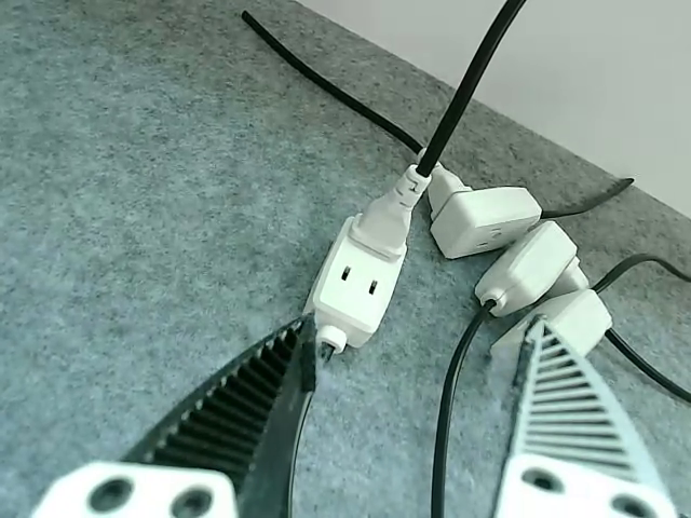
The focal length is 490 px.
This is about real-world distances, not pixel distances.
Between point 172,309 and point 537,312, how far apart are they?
0.153 meters

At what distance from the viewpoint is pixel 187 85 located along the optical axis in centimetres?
24.3

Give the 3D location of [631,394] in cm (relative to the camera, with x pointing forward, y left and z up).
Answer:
(23.3, -13.6, -6.4)

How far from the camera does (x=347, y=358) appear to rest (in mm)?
193

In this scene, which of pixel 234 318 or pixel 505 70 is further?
pixel 505 70

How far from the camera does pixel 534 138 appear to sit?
0.324m

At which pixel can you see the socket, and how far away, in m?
(356, 283), 0.189 m

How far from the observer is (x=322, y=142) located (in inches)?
10.01

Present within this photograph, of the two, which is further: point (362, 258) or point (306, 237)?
point (306, 237)

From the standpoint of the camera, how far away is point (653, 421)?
22.9 centimetres

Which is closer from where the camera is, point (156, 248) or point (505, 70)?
point (156, 248)

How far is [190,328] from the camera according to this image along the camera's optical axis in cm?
17.8

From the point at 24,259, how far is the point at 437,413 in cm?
16.2

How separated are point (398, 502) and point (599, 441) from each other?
0.359ft

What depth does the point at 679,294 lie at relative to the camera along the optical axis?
287 millimetres

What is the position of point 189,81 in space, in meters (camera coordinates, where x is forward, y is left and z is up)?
(0.245, 0.078, 0.089)

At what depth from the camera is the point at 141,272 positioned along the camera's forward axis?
0.183 metres

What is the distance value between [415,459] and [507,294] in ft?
0.265
